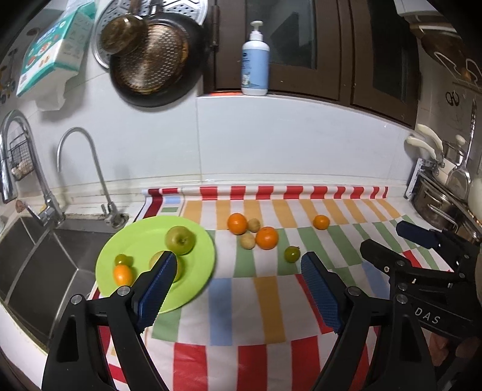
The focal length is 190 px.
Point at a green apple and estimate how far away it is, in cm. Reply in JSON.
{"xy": [180, 240], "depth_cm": 28.8}
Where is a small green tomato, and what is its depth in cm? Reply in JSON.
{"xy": [122, 259], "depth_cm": 25.8}
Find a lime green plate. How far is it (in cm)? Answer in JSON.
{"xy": [199, 265], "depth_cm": 27.9}
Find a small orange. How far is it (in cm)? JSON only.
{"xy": [321, 222], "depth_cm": 36.0}
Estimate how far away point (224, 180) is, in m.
0.459
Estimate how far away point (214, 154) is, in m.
0.420
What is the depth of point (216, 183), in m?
0.452
